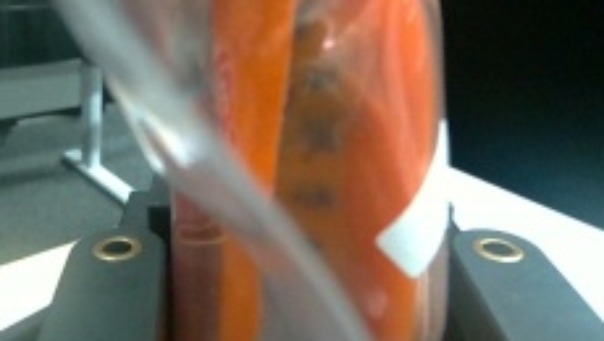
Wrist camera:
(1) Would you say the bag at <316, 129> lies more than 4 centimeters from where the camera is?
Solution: Yep
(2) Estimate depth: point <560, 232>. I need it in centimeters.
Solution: Roughly 57.5 centimeters from the viewpoint.
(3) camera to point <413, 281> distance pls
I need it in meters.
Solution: Point <413, 281> sits about 0.072 meters away.
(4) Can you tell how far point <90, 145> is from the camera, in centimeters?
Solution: Point <90, 145> sits about 186.1 centimeters away.
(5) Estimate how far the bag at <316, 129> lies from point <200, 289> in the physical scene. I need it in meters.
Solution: Around 0.026 meters, point to point.
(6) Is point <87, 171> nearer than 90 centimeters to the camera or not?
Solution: Nope
